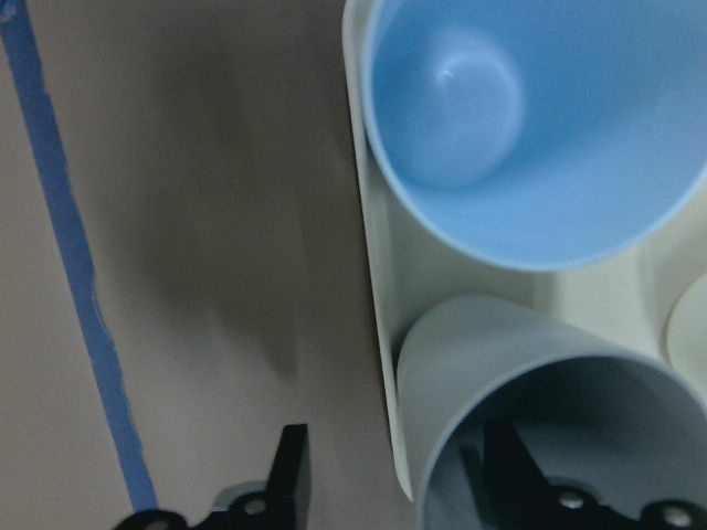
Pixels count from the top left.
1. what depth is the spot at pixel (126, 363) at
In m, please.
0.187m
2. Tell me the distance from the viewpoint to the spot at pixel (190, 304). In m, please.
0.185m
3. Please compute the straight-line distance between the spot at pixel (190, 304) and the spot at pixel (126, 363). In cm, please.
3.3cm
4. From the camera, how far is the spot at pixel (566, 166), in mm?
139mm
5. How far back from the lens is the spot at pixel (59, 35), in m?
0.160m
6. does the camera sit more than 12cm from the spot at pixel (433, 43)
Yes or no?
yes
